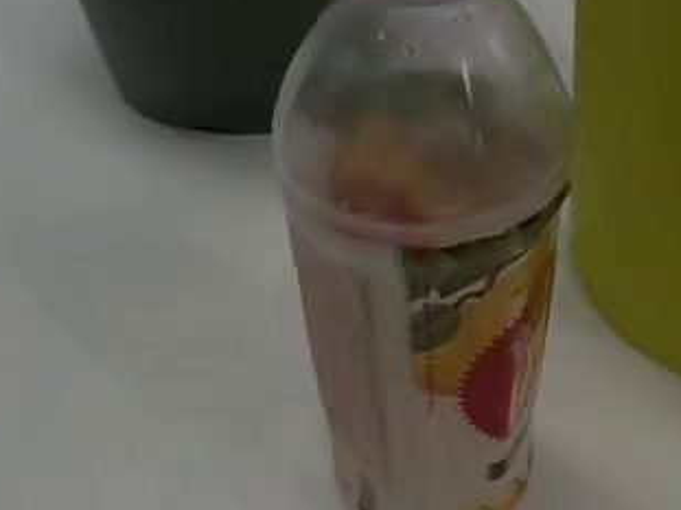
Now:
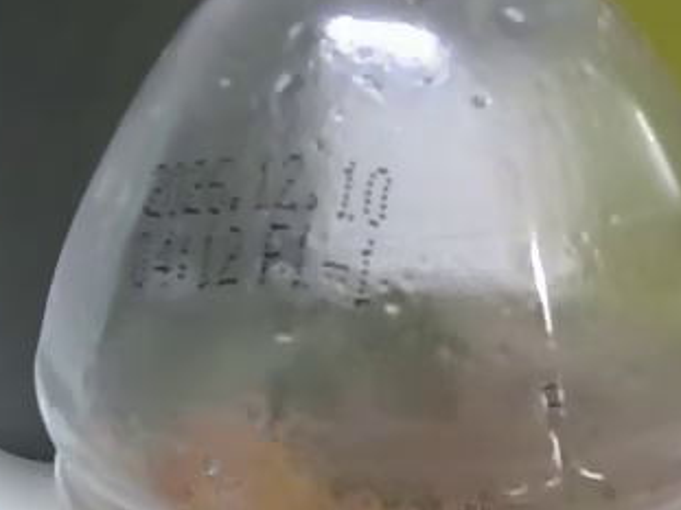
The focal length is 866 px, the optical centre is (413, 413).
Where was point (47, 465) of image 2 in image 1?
[182, 132]
